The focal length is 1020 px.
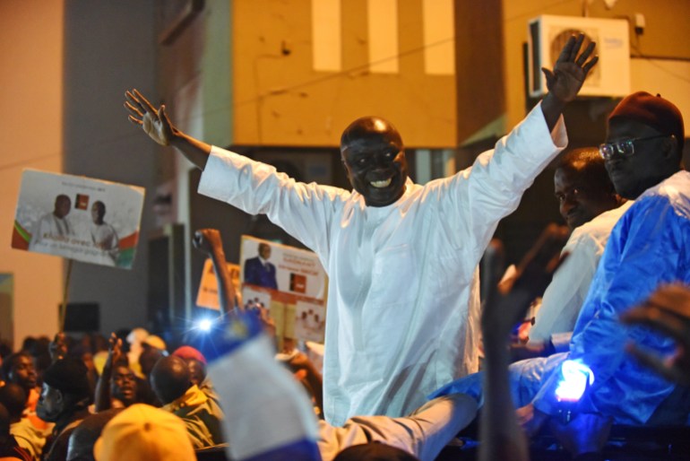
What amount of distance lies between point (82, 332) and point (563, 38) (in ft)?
35.1

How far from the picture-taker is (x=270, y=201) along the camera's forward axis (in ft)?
15.3

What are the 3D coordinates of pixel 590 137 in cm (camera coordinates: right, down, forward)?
(375, -142, 1556)

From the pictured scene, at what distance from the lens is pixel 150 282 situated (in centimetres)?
2312

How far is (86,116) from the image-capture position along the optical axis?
22375 millimetres

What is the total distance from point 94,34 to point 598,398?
20824 mm

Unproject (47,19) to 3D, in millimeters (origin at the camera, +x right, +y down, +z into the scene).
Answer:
(-6475, -4586, 22125)

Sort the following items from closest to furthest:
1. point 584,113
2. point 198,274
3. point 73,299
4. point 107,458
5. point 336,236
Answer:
1. point 107,458
2. point 336,236
3. point 584,113
4. point 198,274
5. point 73,299

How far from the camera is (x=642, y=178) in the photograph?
3859 mm

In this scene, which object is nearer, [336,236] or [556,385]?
[556,385]

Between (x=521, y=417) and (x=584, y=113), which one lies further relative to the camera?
(x=584, y=113)

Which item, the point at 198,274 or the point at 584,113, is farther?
the point at 198,274

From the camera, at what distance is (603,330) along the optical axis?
3.44 m

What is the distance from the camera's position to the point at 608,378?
3494 mm

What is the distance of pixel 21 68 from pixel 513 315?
2100 centimetres

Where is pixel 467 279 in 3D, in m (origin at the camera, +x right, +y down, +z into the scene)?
(0.51, 0.20, 4.25)

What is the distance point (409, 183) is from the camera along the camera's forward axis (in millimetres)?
4566

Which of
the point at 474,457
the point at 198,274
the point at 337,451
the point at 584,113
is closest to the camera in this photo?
the point at 337,451

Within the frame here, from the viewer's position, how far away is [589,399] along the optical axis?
11.4 feet

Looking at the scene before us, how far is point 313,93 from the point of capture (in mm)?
16828

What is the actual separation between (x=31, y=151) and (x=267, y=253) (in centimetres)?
1332

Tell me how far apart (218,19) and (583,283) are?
1422 cm

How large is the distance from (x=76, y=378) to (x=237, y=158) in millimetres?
2905
